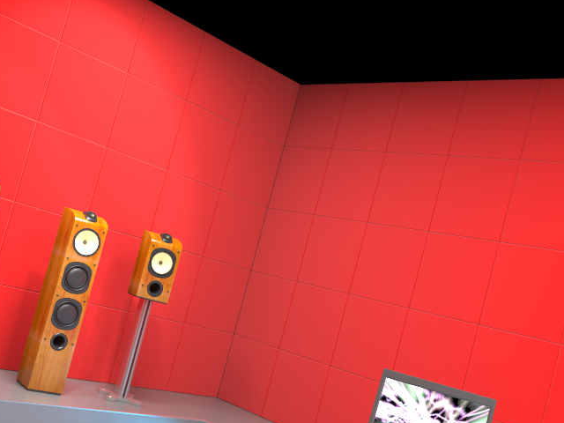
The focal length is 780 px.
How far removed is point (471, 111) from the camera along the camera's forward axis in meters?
4.99

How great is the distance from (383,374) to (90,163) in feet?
10.2

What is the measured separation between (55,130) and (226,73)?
141 cm

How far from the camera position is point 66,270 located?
14.2 feet

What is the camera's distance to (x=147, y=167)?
5235 mm

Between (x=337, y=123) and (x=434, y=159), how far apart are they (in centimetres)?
94

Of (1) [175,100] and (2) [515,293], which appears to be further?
(1) [175,100]

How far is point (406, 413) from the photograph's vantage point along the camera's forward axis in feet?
7.54

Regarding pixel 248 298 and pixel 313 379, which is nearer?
pixel 313 379

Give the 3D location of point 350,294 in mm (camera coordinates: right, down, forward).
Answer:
(459, 562, 5259)

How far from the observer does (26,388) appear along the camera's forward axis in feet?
13.9

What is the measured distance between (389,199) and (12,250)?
2.43 metres

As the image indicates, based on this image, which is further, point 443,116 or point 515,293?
point 443,116

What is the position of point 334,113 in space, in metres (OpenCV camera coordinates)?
(0.38, -0.72, 5.81)

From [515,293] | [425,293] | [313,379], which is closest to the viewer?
[515,293]

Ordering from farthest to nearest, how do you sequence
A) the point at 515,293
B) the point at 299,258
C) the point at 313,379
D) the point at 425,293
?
the point at 299,258 → the point at 313,379 → the point at 425,293 → the point at 515,293

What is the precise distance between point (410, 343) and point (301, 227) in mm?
1308

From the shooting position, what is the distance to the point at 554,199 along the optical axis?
14.6 ft

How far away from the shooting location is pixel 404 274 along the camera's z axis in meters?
5.00

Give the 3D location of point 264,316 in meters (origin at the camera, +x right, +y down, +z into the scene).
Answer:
(-0.13, 0.78, 5.75)

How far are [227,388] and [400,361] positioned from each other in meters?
1.56

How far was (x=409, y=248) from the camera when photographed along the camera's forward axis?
5.03 metres

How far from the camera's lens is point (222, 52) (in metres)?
5.58
